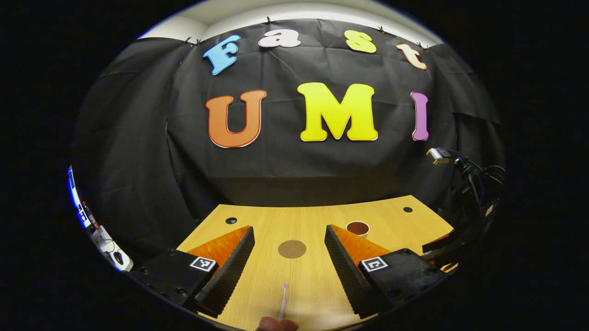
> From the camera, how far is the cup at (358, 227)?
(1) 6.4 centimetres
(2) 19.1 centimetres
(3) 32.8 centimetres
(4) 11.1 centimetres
(3)
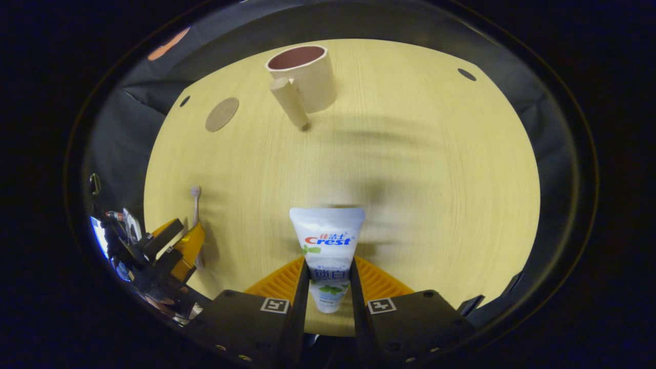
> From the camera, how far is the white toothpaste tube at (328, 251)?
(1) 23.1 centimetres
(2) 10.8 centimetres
(2)
